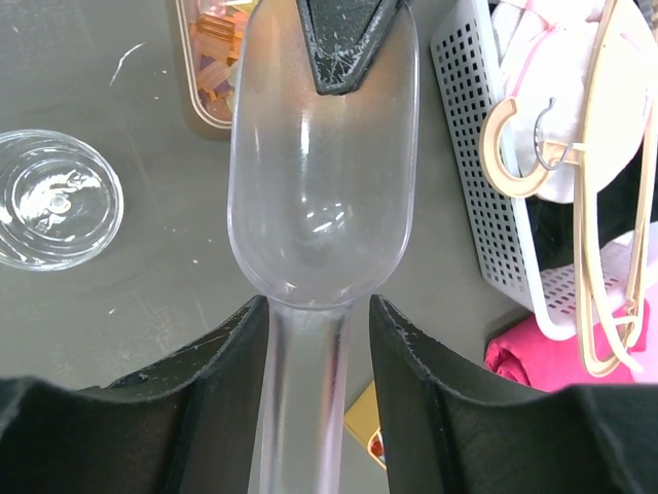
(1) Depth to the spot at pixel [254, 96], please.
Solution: 13.3 cm.
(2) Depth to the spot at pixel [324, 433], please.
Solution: 12.0 cm.
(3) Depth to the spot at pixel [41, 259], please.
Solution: 28.3 cm.
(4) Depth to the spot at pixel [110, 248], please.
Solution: 30.2 cm.
